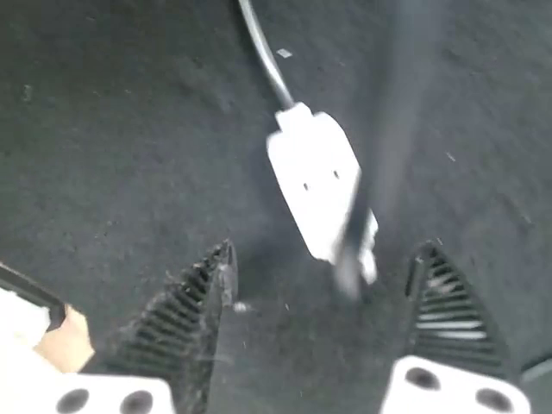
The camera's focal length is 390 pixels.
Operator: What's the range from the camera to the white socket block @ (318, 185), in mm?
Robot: 161 mm.
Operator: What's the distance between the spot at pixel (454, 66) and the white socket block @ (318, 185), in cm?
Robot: I get 6.7 cm.
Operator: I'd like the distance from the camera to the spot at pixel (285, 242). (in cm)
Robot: Estimated at 17.4 cm.
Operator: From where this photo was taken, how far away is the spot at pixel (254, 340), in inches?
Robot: Approximately 7.7 in.
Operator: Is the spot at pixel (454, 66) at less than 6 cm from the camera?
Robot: no
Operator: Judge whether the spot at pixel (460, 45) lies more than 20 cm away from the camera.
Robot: no
